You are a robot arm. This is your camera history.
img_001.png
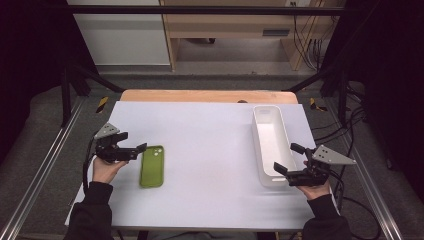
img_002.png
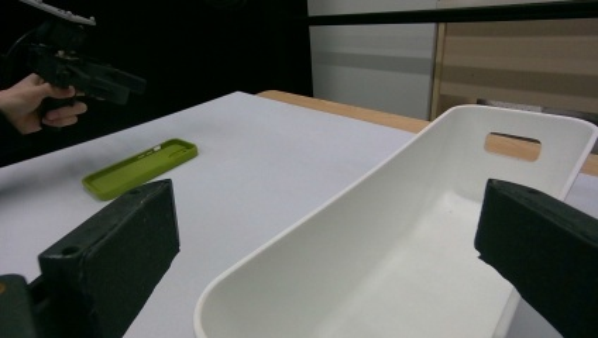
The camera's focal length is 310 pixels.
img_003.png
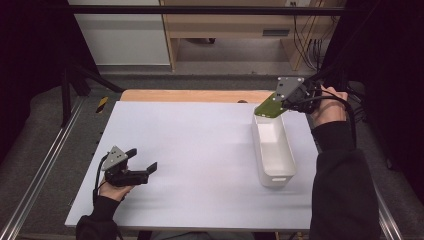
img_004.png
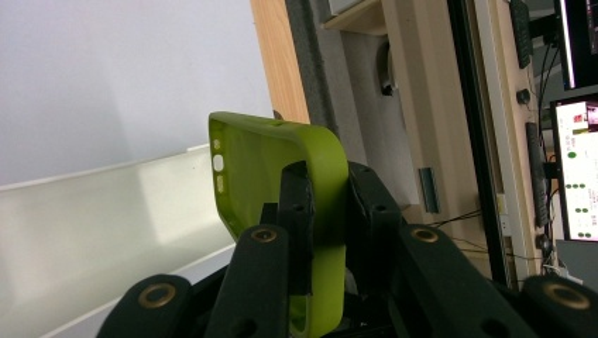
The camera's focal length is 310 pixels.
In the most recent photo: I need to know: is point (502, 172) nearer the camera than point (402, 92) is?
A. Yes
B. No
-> A. Yes
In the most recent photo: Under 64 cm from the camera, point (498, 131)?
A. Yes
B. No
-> B. No
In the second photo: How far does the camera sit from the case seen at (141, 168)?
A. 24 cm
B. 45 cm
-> B. 45 cm
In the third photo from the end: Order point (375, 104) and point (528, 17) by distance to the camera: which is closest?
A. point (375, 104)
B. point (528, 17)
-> B. point (528, 17)
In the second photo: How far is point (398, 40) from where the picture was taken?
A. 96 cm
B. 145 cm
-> B. 145 cm
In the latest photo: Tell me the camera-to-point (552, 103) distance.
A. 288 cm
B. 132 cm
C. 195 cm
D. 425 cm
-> B. 132 cm
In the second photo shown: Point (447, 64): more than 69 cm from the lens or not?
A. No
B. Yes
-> B. Yes
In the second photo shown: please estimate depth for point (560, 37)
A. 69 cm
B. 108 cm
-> B. 108 cm
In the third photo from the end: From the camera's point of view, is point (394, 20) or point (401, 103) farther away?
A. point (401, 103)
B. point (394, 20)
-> A. point (401, 103)
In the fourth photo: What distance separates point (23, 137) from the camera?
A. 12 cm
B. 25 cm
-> B. 25 cm
